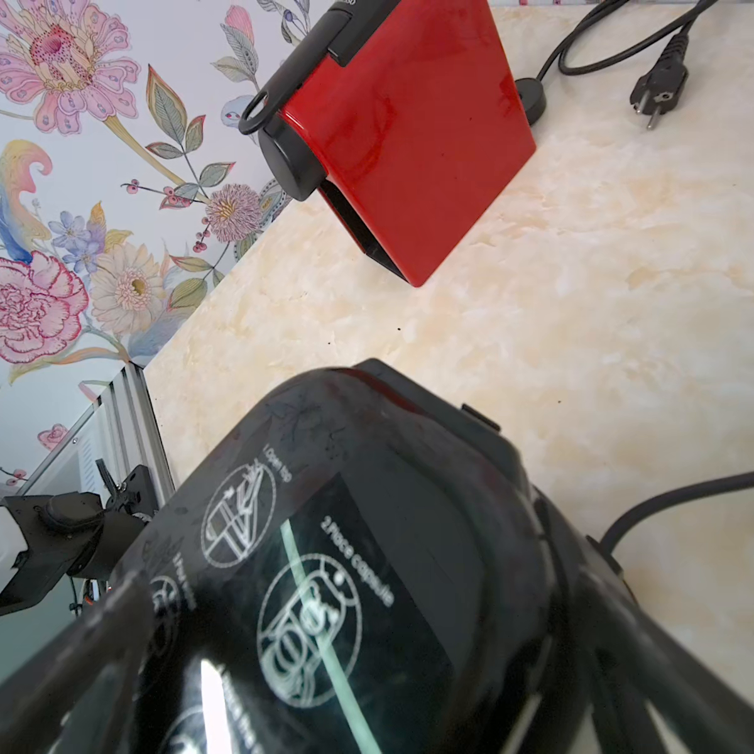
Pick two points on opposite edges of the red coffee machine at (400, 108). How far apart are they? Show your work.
Actual span ≈ 21.6 cm
Edge pixels: (309, 32), (500, 191)
Apparent span = √((500 − 309)² + (191 − 32)²) = 249 px
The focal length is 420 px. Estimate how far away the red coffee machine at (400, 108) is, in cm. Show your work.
Depth = focal length × actual span ÷ apparent span = 420 × 21.6 ÷ 249 = 36.4 cm
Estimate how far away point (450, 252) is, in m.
0.425
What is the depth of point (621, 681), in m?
0.082
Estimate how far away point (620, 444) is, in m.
0.275
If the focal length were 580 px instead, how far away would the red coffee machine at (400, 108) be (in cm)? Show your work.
Depth = focal length × actual span ÷ apparent span = 580 × 21.6 ÷ 249 = 50.3 cm
